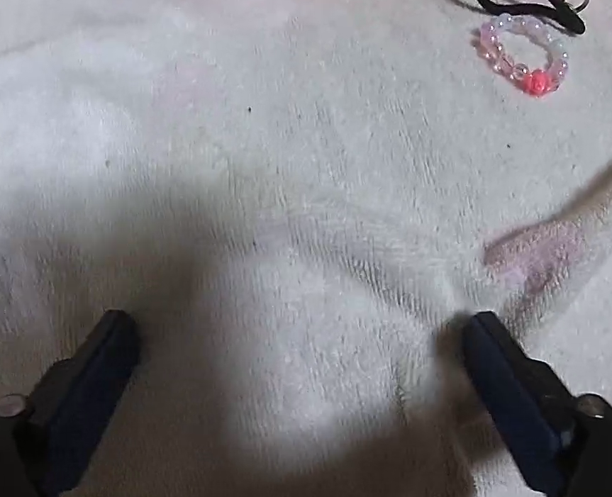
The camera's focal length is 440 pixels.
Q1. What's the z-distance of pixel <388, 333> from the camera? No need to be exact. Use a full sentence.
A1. From the viewpoint of this photo, pixel <388, 333> is 0.11 m away.

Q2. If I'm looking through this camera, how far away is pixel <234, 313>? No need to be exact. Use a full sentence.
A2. The distance between the lens and pixel <234, 313> is 0.11 m.

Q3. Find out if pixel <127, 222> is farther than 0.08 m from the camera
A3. Yes

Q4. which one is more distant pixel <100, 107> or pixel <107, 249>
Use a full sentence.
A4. Between pixel <100, 107> and pixel <107, 249>, the more distant from the lens is pixel <100, 107>.

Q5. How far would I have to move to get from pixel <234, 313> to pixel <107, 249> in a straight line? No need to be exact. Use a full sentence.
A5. The distance from pixel <234, 313> to pixel <107, 249> is 0.04 m.

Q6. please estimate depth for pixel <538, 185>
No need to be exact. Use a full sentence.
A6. Looking through the camera, pixel <538, 185> is about 0.13 m away.

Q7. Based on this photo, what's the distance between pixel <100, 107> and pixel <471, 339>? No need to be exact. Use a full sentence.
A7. Pixel <100, 107> and pixel <471, 339> are 0.14 m apart.

